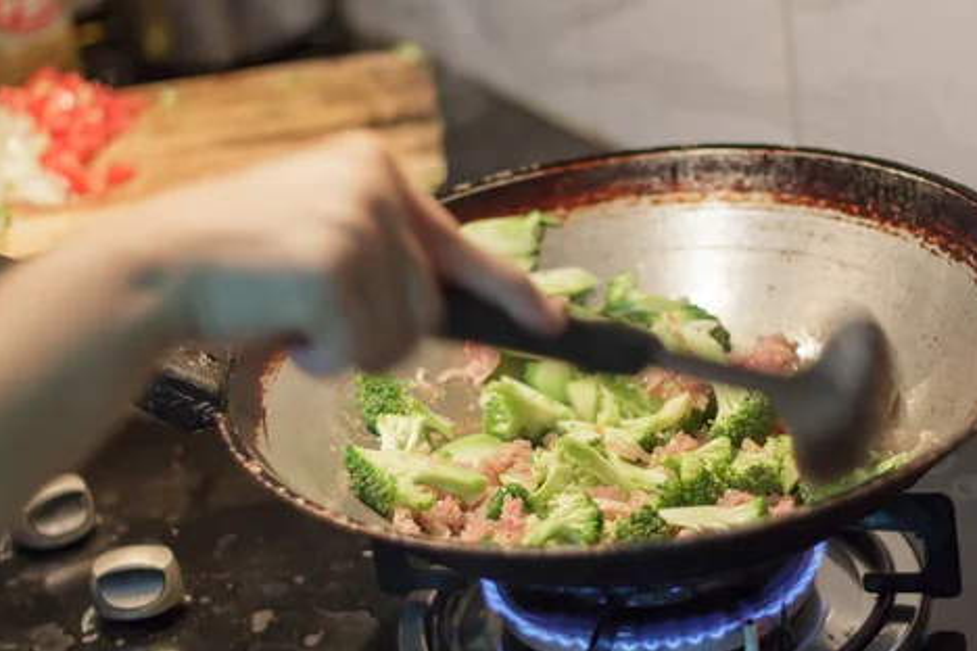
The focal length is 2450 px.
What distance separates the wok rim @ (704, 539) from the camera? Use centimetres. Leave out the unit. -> 93.5
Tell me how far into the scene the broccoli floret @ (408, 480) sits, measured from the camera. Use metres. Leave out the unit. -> 1.096
